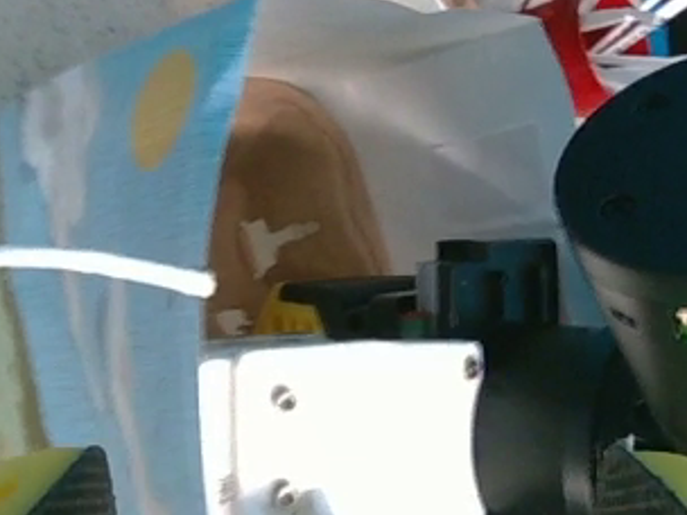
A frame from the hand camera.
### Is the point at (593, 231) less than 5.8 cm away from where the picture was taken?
no

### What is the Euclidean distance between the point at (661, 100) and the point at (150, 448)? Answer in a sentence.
They're about 12.7 cm apart.

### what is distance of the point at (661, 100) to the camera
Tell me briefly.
15.8 cm or so.

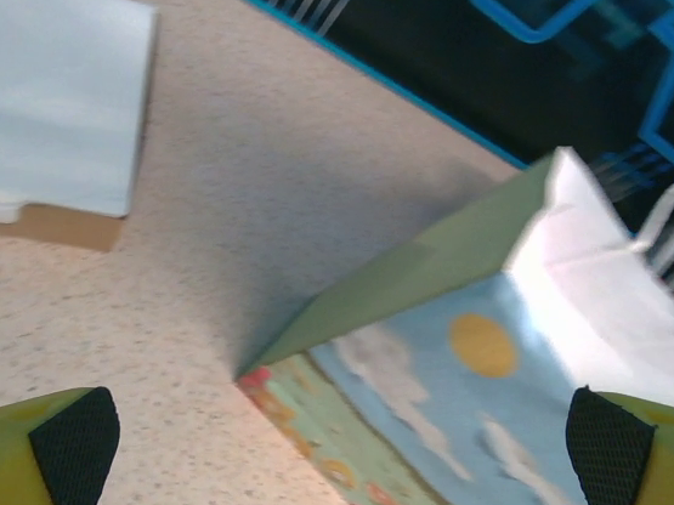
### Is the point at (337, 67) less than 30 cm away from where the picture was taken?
no

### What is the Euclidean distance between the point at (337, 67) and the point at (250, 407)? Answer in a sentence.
They're about 43.5 cm apart.

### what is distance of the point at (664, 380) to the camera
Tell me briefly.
29.4 cm or so.

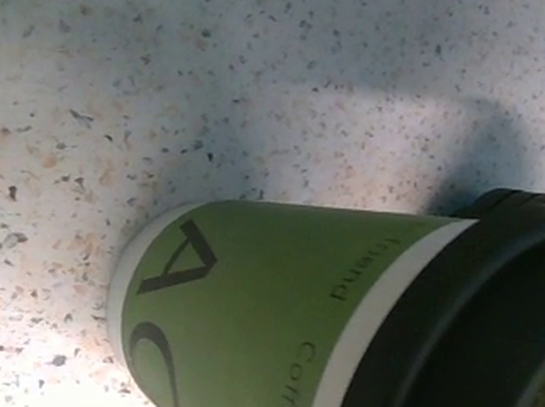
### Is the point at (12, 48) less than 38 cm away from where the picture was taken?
yes

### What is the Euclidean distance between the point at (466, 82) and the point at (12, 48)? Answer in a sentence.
They're about 18.5 cm apart.

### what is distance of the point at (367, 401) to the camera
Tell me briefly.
10.2 cm or so.

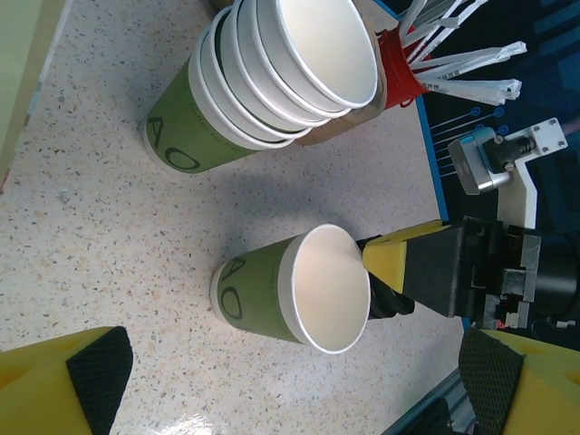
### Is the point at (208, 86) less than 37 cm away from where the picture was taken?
yes

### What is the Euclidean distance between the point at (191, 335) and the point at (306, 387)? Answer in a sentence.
They're about 14.4 cm apart.

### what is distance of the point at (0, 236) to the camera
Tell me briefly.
20.8 cm or so.

